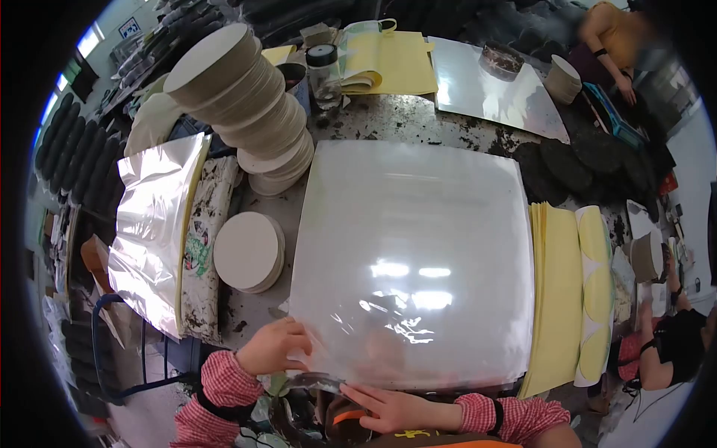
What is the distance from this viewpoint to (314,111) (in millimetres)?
563

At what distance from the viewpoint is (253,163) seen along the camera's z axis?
39.7cm

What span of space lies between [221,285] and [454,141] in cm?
66.9

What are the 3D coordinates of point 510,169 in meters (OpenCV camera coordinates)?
(0.328, -0.157, 0.476)

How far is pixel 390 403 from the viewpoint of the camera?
0.891ft

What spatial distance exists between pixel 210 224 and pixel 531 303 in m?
0.718

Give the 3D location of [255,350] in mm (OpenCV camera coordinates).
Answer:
(-181, 176, 281)

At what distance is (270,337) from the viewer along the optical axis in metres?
0.305

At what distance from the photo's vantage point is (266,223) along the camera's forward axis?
1.285 ft

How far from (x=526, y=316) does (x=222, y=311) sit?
0.679 m

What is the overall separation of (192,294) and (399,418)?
1.549 feet

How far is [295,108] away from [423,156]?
11.66 inches

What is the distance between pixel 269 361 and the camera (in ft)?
0.933

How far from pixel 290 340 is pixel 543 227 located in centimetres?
57.6

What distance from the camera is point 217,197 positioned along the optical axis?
1.394 ft

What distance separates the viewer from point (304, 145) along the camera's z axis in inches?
17.86

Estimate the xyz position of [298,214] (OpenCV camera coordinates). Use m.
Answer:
(-0.164, -0.040, 0.469)

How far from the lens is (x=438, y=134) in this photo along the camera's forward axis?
1.765ft
